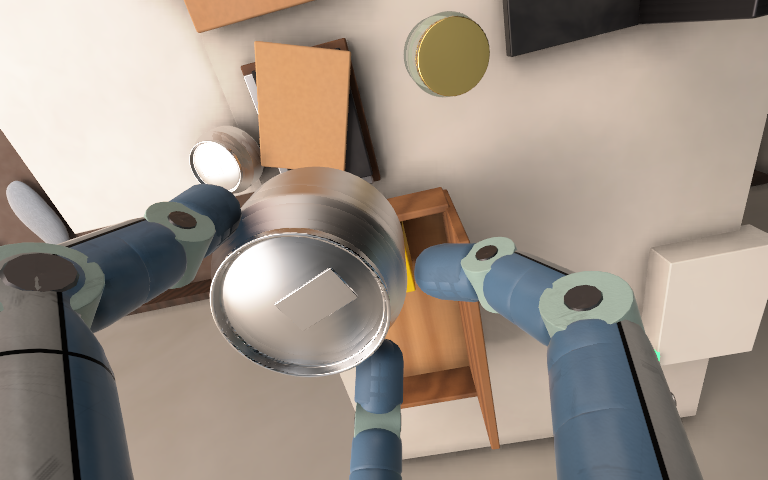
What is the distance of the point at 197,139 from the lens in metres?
0.391

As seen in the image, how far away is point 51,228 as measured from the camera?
1.331 m

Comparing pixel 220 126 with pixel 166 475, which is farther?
pixel 166 475

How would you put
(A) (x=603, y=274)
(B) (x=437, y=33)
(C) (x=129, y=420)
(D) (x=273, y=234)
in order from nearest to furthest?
(A) (x=603, y=274)
(D) (x=273, y=234)
(B) (x=437, y=33)
(C) (x=129, y=420)

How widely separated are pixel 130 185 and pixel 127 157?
0.116ft

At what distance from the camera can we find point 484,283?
0.101 metres

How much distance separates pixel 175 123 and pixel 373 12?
0.248m

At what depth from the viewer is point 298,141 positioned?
39.0 centimetres

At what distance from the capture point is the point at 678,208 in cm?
46.4

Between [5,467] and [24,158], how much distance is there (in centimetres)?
56.0

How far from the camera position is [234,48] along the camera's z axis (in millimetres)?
377

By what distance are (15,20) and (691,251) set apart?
0.790m

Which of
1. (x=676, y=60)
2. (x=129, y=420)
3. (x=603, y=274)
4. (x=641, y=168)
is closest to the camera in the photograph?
(x=603, y=274)

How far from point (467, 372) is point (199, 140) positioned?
439 mm

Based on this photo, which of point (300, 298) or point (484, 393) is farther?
point (484, 393)

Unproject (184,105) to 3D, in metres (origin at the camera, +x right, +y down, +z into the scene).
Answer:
(-0.219, -0.148, 0.412)

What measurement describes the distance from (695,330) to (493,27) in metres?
0.476

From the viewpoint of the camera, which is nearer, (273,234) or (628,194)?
(273,234)

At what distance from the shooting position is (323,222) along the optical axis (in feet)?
0.370

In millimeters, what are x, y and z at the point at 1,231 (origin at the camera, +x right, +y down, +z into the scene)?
(-1422, -32, 1393)

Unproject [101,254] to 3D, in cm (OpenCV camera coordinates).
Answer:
(-5.4, 0.3, 7.2)

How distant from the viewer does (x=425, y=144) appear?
0.424 metres

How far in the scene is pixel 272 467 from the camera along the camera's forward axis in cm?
76.2
